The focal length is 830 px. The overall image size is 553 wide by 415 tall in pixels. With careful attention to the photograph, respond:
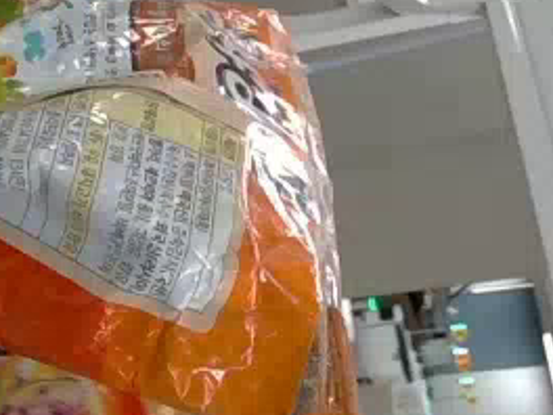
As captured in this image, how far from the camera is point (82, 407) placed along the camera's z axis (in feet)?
1.17

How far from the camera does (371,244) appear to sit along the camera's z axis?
1991 mm

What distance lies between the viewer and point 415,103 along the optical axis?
5.537ft

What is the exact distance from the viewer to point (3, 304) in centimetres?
17.4

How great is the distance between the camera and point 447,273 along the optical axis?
214.3cm

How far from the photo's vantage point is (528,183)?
41.8cm

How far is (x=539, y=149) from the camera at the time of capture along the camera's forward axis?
0.42 m

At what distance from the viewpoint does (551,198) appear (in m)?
0.41

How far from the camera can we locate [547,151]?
42.2 centimetres
